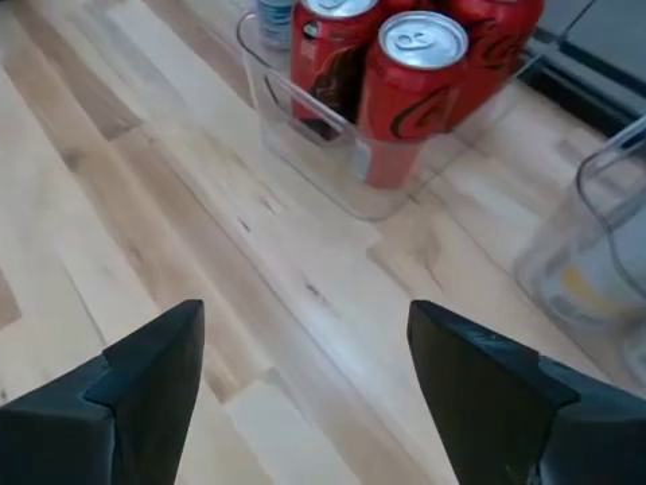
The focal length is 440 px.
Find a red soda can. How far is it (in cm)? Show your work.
Position in the image: (415, 61)
Opposite edges: (363, 93), (450, 107)
Apparent size = √((450 − 363)² + (107 − 93)²) = 88 px
Actual size ≈ 5.7 cm
Depth = focal length × actual size / apparent size = 440 × 5.7 / 88 = 28.5 cm
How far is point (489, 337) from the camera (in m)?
0.084
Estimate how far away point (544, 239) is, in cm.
31.3
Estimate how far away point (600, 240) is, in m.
0.253
